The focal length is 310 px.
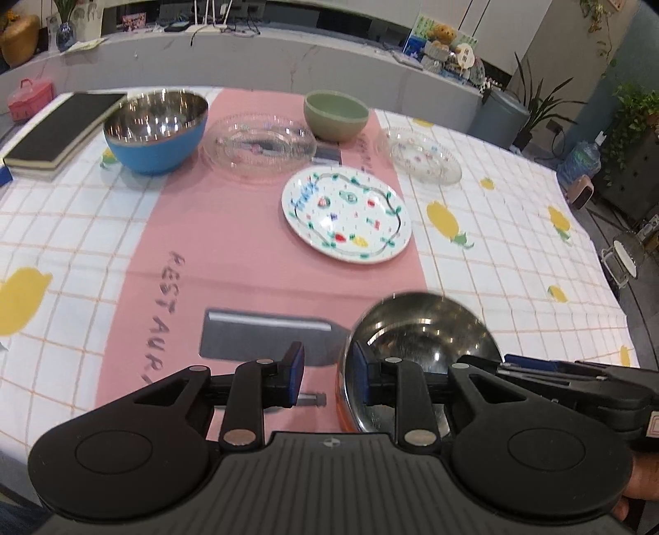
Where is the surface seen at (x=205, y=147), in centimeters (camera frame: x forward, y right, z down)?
(34.6, -16.0, -16.3)

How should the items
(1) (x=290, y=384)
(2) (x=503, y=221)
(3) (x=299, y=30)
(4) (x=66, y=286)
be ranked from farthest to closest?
(3) (x=299, y=30), (2) (x=503, y=221), (4) (x=66, y=286), (1) (x=290, y=384)

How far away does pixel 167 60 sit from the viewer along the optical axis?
1068 millimetres

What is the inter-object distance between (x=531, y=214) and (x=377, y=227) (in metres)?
0.364

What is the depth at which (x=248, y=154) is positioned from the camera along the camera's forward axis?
0.365 m

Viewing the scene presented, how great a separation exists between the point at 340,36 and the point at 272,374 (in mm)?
1802

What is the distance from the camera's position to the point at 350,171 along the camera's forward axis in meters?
0.376

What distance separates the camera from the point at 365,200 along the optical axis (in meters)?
0.361

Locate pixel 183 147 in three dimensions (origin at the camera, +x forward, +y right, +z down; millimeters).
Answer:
(286, -160, -138)

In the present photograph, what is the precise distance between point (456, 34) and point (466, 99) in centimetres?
40.6

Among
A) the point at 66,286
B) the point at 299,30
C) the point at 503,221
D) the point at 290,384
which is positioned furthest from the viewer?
the point at 299,30

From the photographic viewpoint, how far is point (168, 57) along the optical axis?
3.472 ft

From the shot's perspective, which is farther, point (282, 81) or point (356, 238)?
point (282, 81)

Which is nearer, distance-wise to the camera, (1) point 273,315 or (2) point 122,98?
(1) point 273,315

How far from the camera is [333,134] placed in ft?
1.329

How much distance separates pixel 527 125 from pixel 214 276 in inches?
78.91

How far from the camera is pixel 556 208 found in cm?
54.7

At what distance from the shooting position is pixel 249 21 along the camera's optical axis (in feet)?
3.735

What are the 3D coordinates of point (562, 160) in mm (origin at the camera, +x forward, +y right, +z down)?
(1890, 1933, -956)

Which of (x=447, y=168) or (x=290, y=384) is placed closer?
(x=290, y=384)

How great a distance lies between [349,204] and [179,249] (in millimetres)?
193

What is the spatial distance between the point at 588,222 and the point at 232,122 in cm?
230.2

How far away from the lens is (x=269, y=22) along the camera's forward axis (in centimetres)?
118.2
